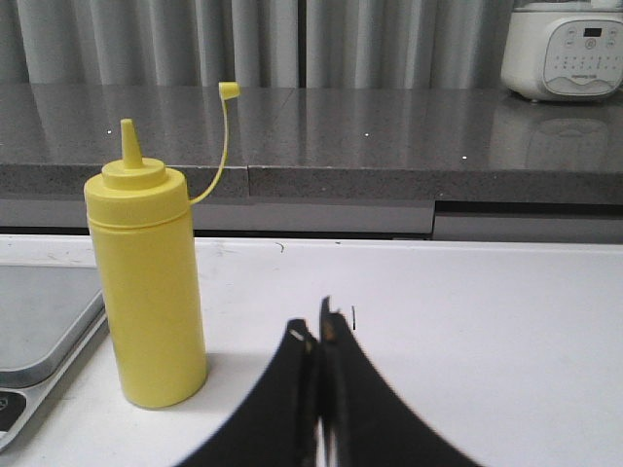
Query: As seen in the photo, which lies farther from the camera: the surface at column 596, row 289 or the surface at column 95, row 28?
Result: The surface at column 95, row 28
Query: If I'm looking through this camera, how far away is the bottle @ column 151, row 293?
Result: ~31.0 cm
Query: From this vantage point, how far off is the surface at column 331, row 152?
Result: ~63.1 cm
